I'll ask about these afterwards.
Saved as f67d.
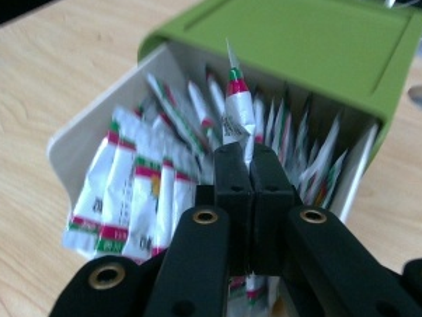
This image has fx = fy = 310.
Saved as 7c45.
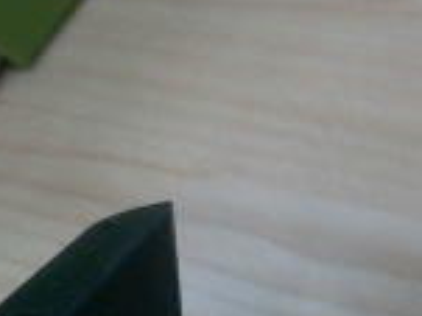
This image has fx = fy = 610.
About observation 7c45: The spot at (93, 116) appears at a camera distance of 21 cm.
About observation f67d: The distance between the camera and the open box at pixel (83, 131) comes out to 16 cm.
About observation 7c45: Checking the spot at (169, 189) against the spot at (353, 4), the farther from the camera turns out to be the spot at (353, 4).
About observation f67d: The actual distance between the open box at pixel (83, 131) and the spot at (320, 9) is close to 18 cm.
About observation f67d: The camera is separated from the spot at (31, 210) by 25 cm.
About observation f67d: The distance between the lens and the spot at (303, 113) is 19 cm.
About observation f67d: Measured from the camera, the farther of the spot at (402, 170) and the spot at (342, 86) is the spot at (402, 170).
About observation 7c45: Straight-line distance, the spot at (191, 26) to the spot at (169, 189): 7 cm.
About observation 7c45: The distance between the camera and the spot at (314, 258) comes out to 16 cm.
